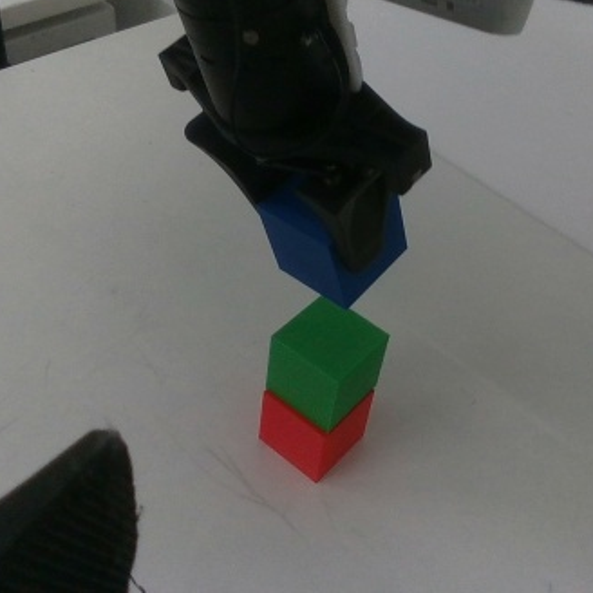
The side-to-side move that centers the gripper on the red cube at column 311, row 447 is 1.1in left.
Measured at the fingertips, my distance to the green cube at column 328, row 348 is 13.8in.
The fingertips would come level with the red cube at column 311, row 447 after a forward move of 13.5in.
